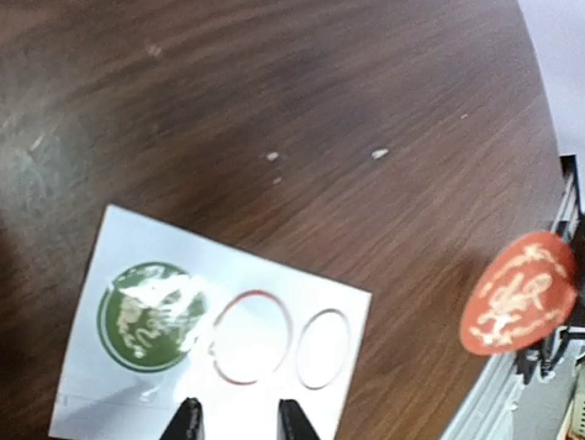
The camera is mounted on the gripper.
Input: Compute the lateral displacement of the white sticker card at (x=215, y=344) from the center of the fingertips. In inches, please.
Output: 0.3in to the left.
Input: How far is the white sticker card at (x=215, y=344) in front of your fingers, counting only the direction they point?
1) 1.3in
2) 1.9in
Output: 1
Input: Does the robot need to move its hand up or down, as its camera sees things, to point at the round red sticker at (x=518, y=293)?
1) down
2) up
Output: 2
Input: Which direction, left or right, aligns the end effector with the round red sticker at (x=518, y=293)?
1) left
2) right
Output: 2
Input: Could you estimate how far the round red sticker at (x=518, y=293) is from the camera?
1) 2.6in
2) 26.4in
3) 5.6in
4) 12.2in
Output: 1
